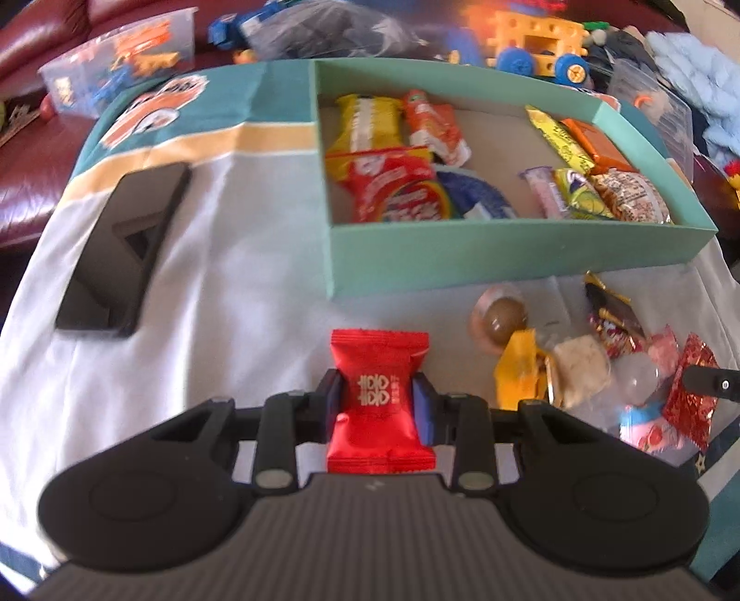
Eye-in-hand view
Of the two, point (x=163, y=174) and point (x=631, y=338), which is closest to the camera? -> point (x=631, y=338)
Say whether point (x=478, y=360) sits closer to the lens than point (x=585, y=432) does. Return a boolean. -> false
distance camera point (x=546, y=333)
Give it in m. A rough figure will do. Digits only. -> 0.19
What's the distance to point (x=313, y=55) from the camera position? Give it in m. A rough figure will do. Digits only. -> 0.46
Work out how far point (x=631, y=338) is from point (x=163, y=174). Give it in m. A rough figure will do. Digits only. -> 0.37
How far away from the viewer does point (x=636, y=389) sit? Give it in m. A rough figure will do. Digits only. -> 0.16
